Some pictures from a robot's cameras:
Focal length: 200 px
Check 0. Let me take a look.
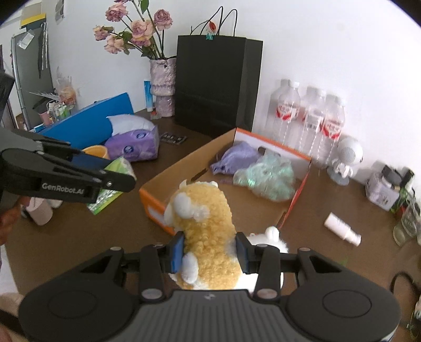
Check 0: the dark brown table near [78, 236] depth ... 0.324 m
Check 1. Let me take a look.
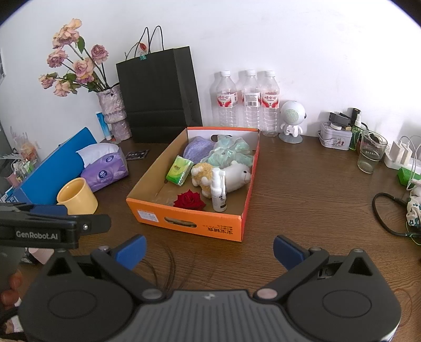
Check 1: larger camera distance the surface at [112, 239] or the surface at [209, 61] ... the surface at [209, 61]
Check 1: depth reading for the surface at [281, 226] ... 0.361 m
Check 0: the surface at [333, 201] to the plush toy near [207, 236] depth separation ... 0.301 m
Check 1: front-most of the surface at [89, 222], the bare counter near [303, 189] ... the surface at [89, 222]
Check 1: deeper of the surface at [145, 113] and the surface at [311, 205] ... the surface at [145, 113]
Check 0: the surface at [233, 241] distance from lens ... 0.137 m
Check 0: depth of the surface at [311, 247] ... 0.338 m
